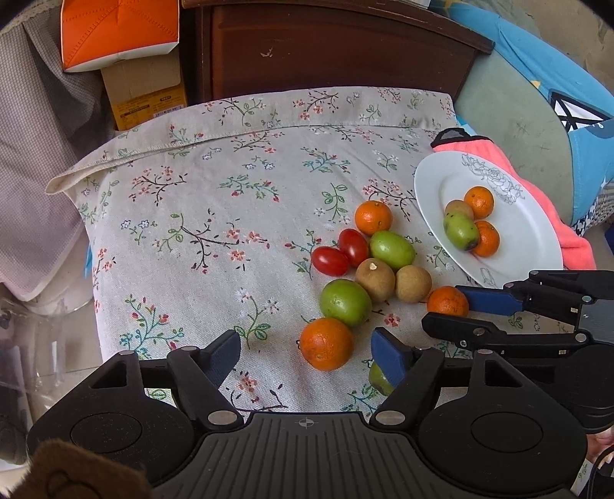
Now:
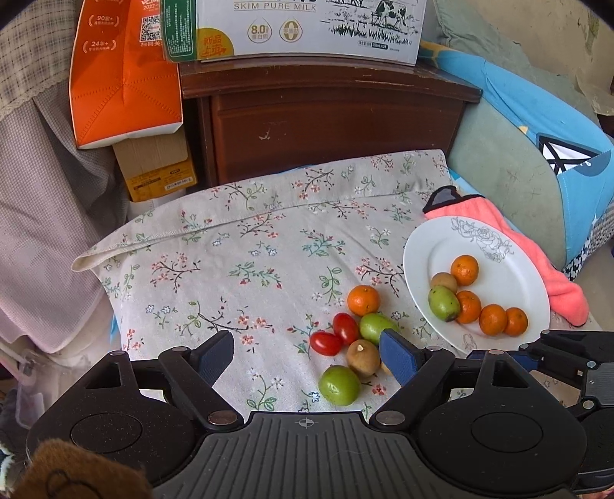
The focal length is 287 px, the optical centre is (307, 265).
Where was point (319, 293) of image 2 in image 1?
[322, 209]
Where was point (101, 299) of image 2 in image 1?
[81, 235]
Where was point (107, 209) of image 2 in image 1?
[92, 141]
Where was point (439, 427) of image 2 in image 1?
on the gripper
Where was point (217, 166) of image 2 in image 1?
[212, 84]
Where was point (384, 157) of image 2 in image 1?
[391, 90]
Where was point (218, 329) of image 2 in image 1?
[203, 245]
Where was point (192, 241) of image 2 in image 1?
[179, 155]
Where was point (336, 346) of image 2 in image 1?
[343, 265]
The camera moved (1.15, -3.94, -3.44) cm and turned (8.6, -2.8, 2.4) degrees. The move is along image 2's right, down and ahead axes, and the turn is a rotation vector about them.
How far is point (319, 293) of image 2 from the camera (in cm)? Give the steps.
Same point in image 1: (322, 209)
Lens distortion: small
With the camera's turn undone = (322, 209) rotated by (-8.6, 2.8, -2.4) degrees = (334, 252)
Shift in y = 252 - 293 = -41 px
Pixels from centre = 252 - 265 = -13 px
Depth = (focal length * move down - pixels from centre * move ahead) / shift = (287 * (-3.94) - (-13) * (-3.44)) / (-41) = (-1130.78 - 44.72) / (-41) = -1175.5 / (-41) = 28.7 cm
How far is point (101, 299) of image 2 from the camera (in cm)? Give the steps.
Same point in image 1: (81, 235)
Lens distortion: too large to triangulate
Depth by eye ~ 44.1 cm
